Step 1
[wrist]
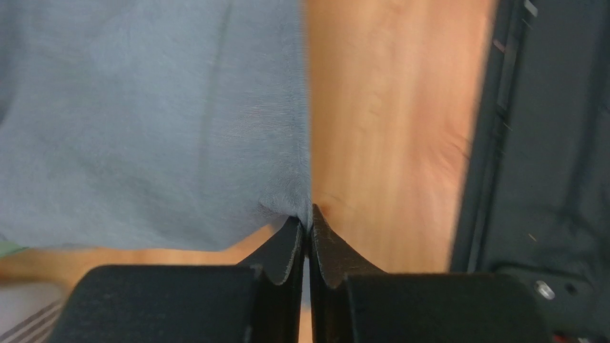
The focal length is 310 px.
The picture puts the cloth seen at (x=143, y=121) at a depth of 27.5 cm.
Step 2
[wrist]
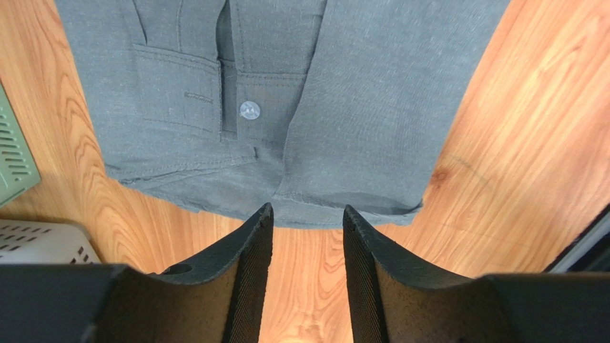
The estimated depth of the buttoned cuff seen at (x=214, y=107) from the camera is 19.5 cm.
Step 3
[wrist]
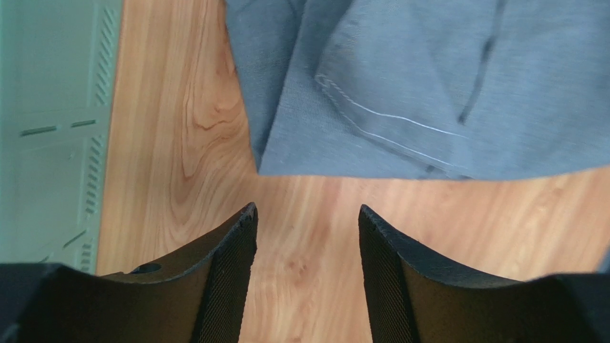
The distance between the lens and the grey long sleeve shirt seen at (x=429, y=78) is 19.9 cm.
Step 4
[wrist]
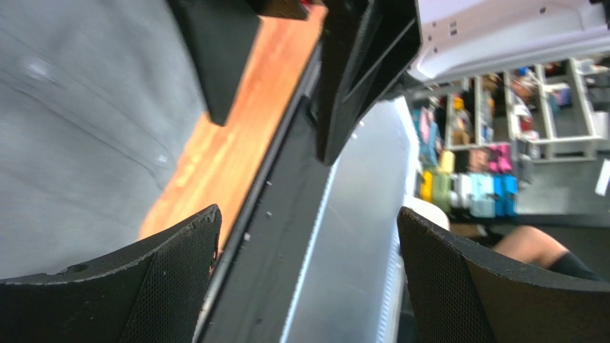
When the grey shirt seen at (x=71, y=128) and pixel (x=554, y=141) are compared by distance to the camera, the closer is the grey shirt seen at (x=71, y=128).
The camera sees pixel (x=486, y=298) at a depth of 7.2 cm.
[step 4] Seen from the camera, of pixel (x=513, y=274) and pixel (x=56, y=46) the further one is pixel (x=56, y=46).
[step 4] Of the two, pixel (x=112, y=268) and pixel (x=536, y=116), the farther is pixel (x=536, y=116).
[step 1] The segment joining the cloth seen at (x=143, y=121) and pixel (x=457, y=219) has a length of 29.0 cm.
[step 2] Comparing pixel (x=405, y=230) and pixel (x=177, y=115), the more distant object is pixel (x=405, y=230).
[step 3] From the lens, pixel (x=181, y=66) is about 21.2 cm away.
